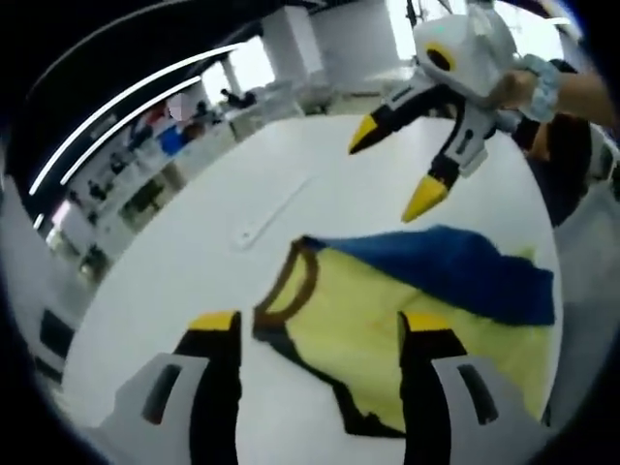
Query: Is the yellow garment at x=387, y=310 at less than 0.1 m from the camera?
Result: No.
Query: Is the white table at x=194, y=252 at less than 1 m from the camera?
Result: Yes.
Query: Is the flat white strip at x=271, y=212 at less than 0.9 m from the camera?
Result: Yes.
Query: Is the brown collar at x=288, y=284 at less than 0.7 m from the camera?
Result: Yes.
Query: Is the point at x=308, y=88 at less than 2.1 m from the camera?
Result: No.
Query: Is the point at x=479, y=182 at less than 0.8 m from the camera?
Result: Yes.
